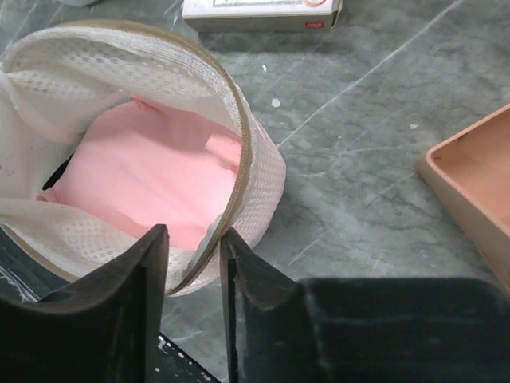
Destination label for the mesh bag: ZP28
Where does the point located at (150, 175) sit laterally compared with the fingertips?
About 3.1 centimetres left, I think.
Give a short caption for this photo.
Gripper at an open mesh bag
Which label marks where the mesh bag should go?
ZP28
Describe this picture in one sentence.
A black gripper is at the rim of an open white mesh bag with pink fabric inside, on a grey marbled surface with a small carton and an orange-pink container nearby.
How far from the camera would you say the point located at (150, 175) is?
The depth is 22.2 centimetres.
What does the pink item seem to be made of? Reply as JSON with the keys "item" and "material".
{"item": "pink item", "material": "fabric"}
